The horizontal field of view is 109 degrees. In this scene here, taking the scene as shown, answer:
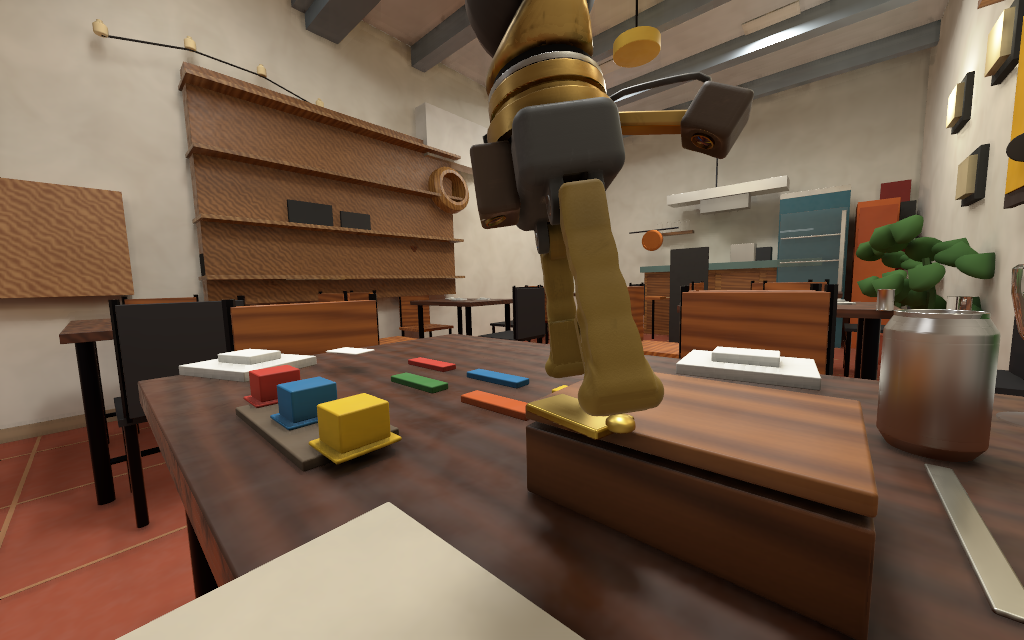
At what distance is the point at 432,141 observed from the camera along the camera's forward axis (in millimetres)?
4269

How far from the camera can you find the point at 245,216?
3.014m

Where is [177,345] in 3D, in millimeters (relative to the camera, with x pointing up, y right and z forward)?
(-100, -1313, 1437)

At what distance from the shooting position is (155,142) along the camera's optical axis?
8.948 feet

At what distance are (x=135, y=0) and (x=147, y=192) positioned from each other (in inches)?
52.96

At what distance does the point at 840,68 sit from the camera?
15.059 ft

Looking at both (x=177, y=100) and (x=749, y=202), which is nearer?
(x=177, y=100)

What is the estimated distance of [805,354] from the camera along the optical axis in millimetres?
1013

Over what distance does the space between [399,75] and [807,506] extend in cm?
514.9

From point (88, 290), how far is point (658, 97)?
6.772 m

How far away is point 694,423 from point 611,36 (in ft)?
16.677

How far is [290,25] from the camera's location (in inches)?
131.87

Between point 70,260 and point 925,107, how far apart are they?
335.86 inches

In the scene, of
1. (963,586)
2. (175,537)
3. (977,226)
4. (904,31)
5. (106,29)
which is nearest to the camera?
(963,586)

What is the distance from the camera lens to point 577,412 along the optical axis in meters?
0.219

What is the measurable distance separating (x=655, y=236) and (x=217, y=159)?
19.208 ft

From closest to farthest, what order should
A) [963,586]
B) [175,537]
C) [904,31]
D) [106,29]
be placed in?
[963,586], [175,537], [106,29], [904,31]

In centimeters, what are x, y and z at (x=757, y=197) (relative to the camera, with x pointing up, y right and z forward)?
(191.9, 384.5, 573.1)

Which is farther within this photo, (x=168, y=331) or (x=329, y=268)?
(x=329, y=268)

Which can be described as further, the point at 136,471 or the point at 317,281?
the point at 317,281

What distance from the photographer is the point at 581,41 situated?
176mm

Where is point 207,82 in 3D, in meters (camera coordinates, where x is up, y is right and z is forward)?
(1.758, -2.254, 2.709)

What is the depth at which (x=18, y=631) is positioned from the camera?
39.34 inches
